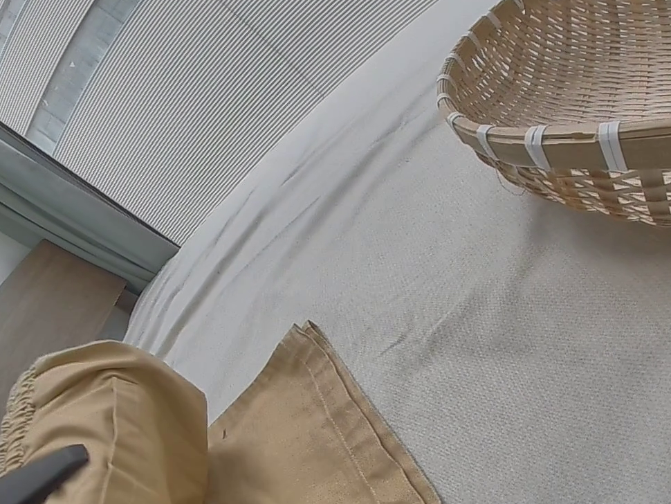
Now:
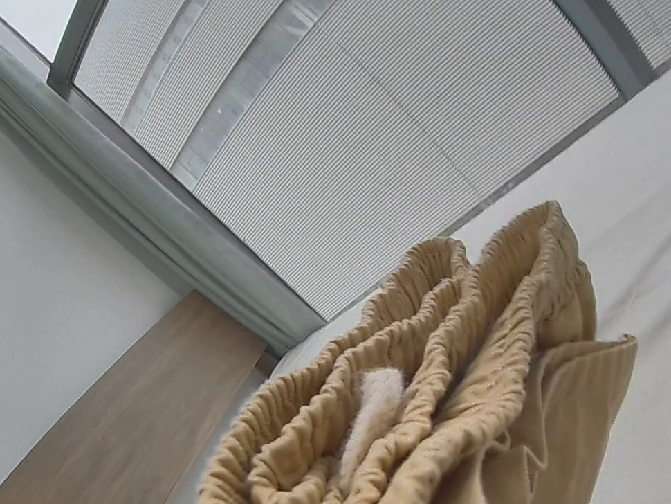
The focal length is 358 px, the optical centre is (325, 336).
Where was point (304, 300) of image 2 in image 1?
[156, 230]
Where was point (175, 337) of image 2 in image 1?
[28, 289]
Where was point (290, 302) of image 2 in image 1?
[143, 235]
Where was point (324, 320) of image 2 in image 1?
[177, 246]
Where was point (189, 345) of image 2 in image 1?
[43, 294]
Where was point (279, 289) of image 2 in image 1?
[126, 221]
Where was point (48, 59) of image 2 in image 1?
out of view
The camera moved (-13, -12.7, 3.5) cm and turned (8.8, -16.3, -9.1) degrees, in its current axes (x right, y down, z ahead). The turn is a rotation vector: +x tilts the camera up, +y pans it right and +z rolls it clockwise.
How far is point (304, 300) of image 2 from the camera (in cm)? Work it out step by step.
In image 1: (156, 230)
Lens distortion: too large to triangulate
Estimated depth ≈ 143.1 cm
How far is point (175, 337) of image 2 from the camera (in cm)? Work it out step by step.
In image 1: (28, 289)
Lens distortion: too large to triangulate
Estimated depth ≈ 125.9 cm
